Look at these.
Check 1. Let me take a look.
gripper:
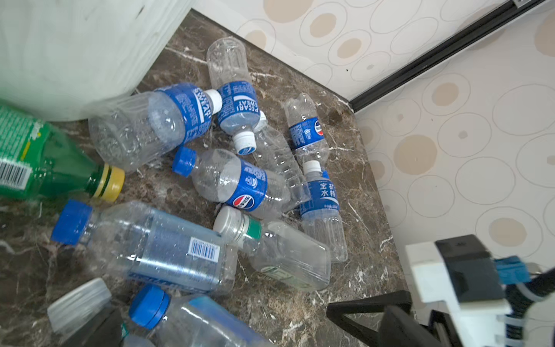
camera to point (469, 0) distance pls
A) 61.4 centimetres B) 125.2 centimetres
A

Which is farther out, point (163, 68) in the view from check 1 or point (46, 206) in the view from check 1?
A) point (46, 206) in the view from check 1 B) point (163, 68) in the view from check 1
B

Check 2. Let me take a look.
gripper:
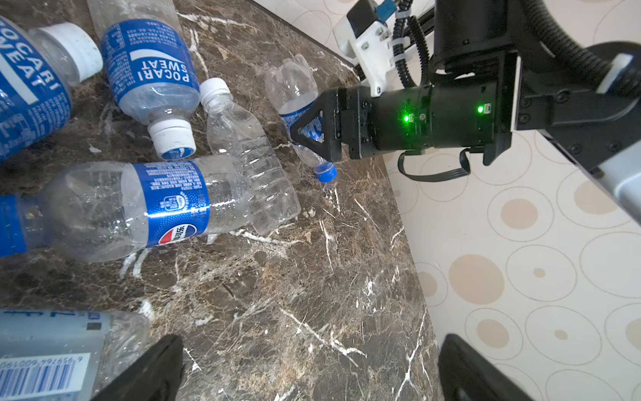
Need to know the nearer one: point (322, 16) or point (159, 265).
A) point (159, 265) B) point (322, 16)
A

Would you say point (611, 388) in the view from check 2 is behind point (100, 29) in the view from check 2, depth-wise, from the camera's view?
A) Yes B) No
A

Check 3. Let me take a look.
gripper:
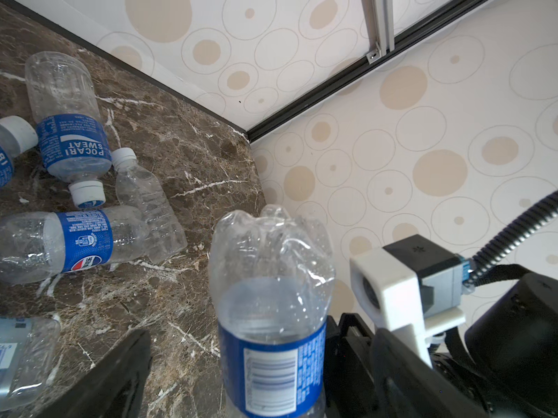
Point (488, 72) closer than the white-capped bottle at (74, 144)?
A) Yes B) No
B

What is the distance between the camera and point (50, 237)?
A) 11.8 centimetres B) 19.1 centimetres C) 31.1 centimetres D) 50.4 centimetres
B

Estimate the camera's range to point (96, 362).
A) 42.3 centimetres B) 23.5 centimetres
B

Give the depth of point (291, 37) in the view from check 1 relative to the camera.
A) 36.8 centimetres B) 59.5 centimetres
B

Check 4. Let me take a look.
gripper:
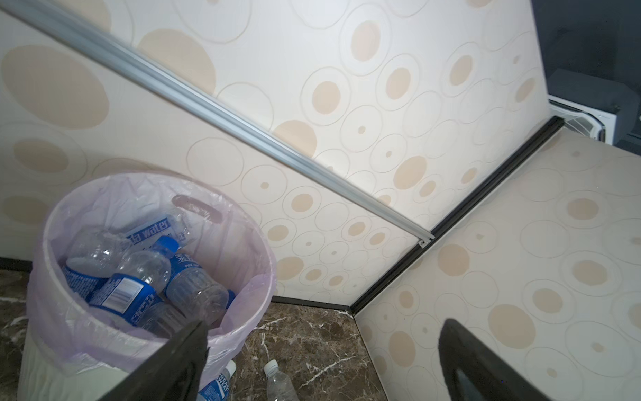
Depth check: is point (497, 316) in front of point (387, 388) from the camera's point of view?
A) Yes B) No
A

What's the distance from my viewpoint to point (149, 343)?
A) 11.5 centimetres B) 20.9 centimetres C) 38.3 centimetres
B

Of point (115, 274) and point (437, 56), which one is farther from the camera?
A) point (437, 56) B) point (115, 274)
A

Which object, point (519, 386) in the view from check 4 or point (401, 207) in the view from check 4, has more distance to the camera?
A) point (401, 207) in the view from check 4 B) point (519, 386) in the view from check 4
A

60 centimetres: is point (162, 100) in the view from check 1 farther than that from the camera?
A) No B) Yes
A

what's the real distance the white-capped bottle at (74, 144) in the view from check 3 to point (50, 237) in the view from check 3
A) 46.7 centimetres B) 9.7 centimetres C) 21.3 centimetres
B

